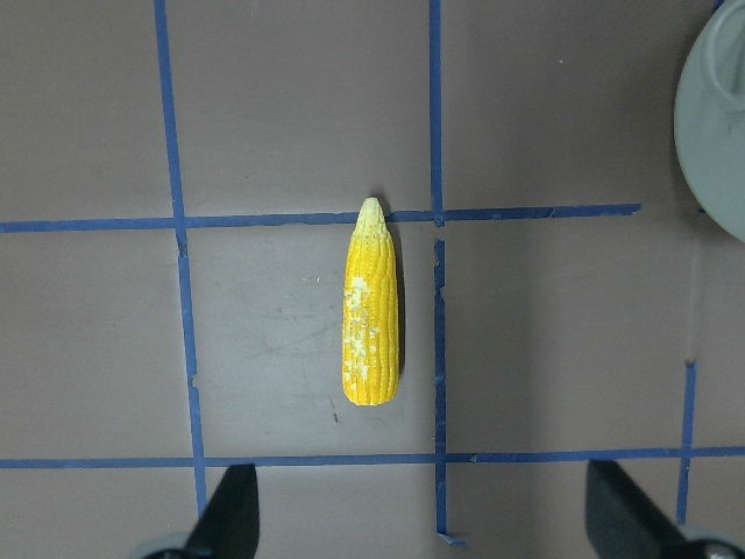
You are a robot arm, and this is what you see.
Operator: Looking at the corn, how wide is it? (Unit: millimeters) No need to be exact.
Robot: 47 mm
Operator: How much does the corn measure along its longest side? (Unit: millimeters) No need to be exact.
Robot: 180 mm
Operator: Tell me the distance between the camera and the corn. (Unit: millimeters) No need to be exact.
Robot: 463 mm
